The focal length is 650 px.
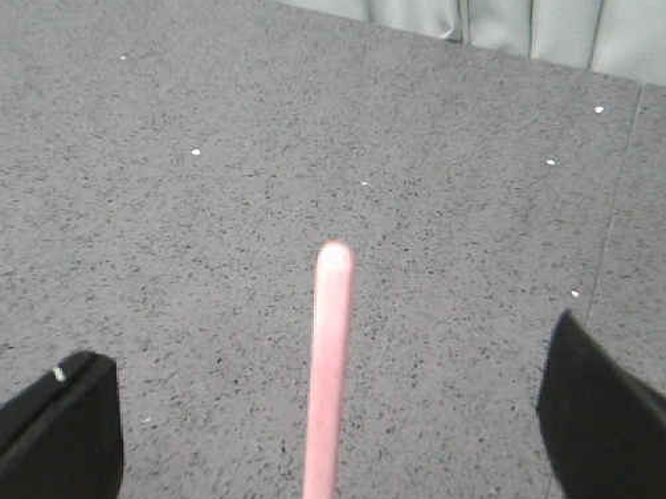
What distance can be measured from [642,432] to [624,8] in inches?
19.18

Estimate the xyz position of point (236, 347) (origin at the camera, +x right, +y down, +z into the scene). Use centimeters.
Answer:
(-5.3, 5.3, 35.8)

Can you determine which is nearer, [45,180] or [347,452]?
[347,452]

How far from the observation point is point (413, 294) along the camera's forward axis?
1.255 feet

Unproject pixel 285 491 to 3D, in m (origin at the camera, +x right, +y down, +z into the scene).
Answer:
(-0.022, 0.111, 0.307)

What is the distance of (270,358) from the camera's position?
354mm

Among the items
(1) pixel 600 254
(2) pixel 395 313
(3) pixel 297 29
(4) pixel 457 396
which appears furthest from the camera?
(3) pixel 297 29

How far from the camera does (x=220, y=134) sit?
47.8 centimetres

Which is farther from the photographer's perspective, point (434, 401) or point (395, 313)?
point (395, 313)

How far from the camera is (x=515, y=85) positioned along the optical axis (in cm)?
51.9

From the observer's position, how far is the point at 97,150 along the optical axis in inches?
18.30

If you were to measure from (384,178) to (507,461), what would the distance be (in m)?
0.202

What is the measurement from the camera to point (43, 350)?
1.166ft

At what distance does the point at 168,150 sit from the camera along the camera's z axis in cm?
46.5

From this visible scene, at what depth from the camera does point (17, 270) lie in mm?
393

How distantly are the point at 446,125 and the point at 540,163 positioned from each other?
0.074 m

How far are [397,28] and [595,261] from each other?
0.947 feet

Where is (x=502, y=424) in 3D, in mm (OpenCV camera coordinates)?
(83, 86, 331)

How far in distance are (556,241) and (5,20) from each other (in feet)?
1.680

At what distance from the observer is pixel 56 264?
39.5 cm

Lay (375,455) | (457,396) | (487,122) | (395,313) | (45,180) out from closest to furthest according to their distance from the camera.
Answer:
(375,455)
(457,396)
(395,313)
(45,180)
(487,122)

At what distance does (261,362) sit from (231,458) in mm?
54

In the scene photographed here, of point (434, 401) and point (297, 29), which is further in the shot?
point (297, 29)
